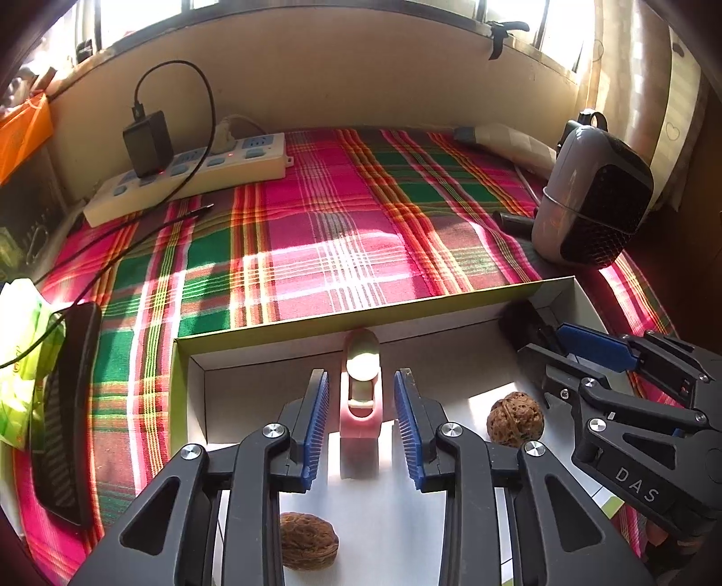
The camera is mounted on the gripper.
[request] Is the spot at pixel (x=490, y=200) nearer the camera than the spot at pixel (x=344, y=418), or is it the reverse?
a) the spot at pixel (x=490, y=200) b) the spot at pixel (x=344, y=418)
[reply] b)
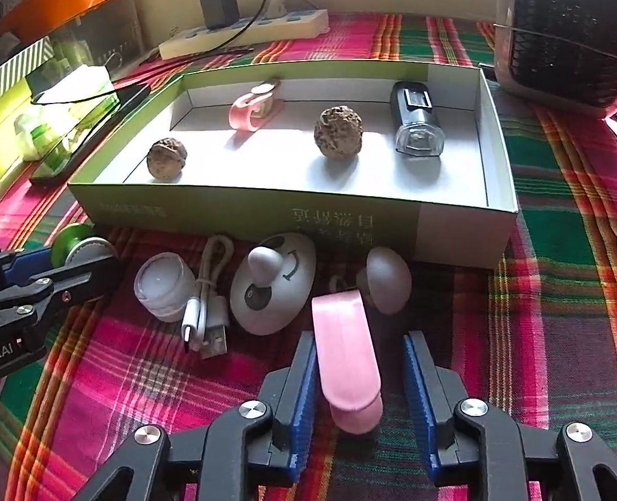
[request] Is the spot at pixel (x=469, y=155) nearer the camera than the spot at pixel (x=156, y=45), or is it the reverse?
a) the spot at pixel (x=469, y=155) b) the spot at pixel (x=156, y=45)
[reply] a)
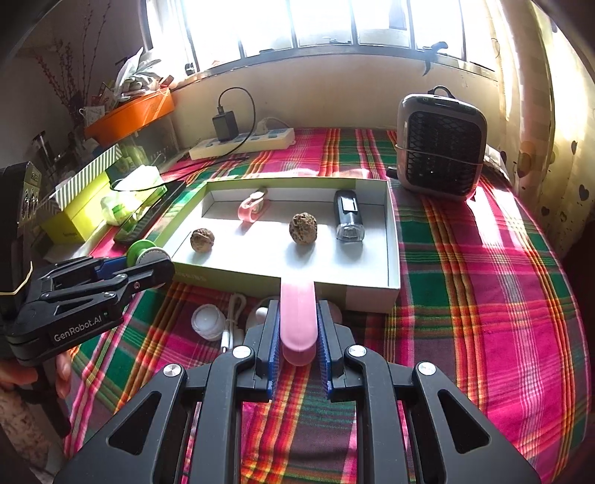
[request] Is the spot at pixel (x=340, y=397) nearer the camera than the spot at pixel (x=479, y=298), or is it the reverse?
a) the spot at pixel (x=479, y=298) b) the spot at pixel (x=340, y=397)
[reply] b)
